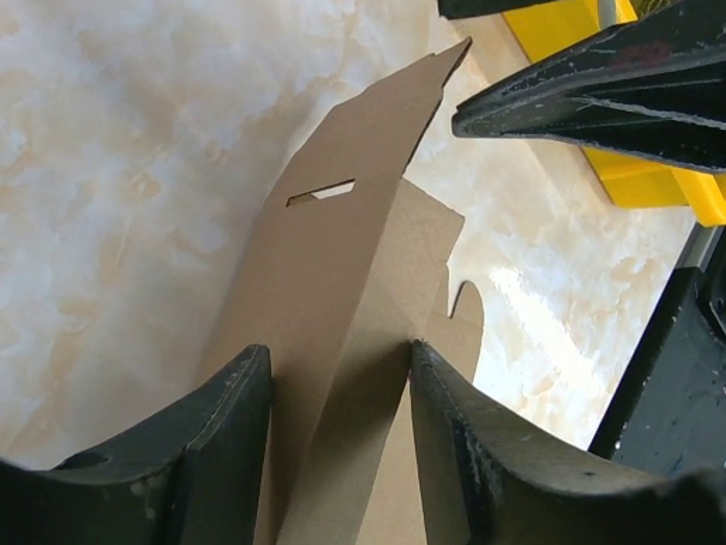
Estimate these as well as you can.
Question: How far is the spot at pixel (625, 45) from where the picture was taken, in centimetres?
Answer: 12.6 centimetres

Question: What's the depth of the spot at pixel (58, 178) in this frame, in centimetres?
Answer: 17.1 centimetres

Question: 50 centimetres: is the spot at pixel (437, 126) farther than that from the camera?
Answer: No

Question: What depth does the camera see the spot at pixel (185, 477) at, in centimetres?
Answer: 7.0 centimetres

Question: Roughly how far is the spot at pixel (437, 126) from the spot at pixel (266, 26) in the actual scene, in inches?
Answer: 3.6 inches

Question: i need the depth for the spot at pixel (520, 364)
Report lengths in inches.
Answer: 11.6 inches

